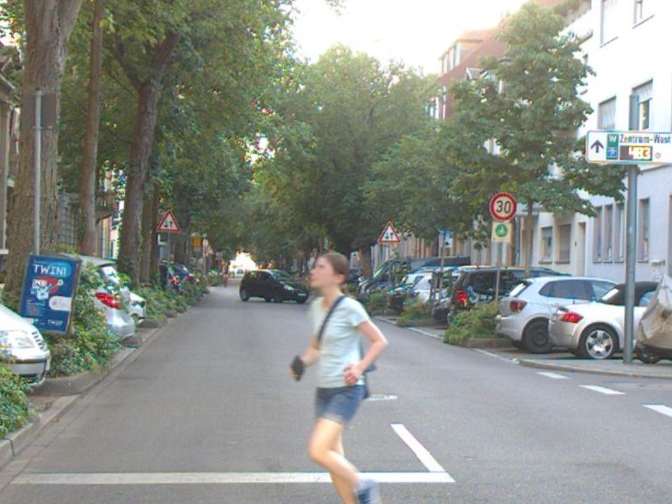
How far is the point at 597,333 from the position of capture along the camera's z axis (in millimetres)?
25829

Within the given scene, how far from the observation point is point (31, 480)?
408 inches

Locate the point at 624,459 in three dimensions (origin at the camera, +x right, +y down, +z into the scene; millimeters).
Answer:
(2287, 1564, 11615)

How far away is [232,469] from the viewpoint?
1088 centimetres

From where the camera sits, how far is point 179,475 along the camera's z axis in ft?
34.7

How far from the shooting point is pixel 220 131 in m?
47.9

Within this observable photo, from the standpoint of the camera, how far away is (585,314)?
25.7 m

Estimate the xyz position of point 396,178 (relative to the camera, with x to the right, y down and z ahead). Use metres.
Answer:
(2.20, -2.52, 53.55)

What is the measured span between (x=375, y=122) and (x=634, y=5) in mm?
21707

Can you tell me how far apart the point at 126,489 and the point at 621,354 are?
59.1 ft

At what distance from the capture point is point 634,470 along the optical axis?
36.4ft

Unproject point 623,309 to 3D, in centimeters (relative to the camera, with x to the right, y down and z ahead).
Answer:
(503, 95, 2573)

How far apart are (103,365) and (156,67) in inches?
717

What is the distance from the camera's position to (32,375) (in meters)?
14.9

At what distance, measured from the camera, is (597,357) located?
962 inches

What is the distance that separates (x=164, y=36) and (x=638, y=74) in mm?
17924
